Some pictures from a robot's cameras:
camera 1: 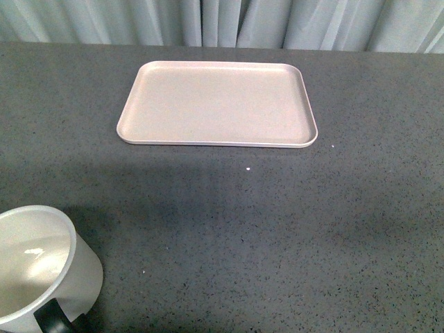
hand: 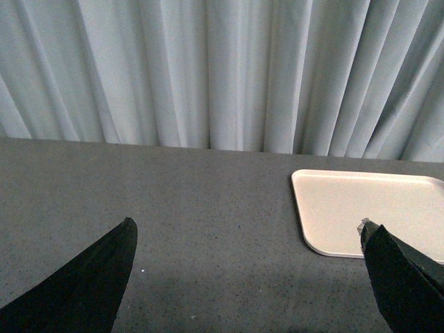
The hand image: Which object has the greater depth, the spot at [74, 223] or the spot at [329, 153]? It's the spot at [329, 153].
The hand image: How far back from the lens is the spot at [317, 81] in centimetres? Roughly 59.1 cm.
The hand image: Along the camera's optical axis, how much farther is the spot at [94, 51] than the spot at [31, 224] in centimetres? It's 9.9 cm farther away.
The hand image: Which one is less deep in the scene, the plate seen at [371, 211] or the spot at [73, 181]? The nearer one is the plate seen at [371, 211].
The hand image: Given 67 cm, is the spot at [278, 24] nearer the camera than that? Yep.
